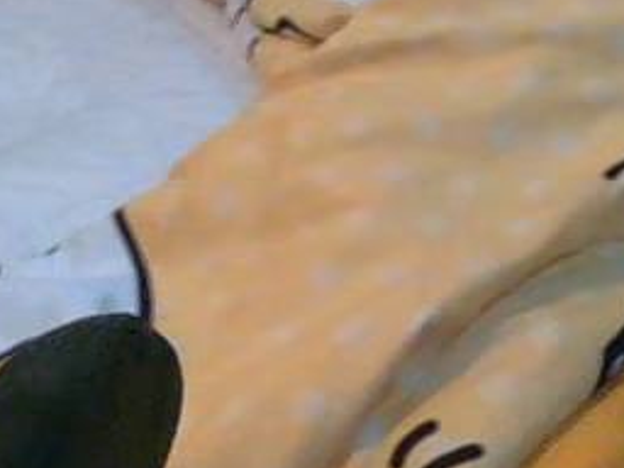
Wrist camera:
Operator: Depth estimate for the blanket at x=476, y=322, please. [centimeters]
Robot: About 28.7 centimeters.
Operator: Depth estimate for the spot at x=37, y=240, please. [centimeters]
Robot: About 50.1 centimeters.
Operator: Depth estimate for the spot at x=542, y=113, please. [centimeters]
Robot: About 36.1 centimeters.
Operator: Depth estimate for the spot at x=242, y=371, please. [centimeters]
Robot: About 31.3 centimeters.
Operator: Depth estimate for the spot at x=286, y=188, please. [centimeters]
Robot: About 38.6 centimeters.
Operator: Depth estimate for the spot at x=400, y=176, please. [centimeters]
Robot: About 36.1 centimeters.
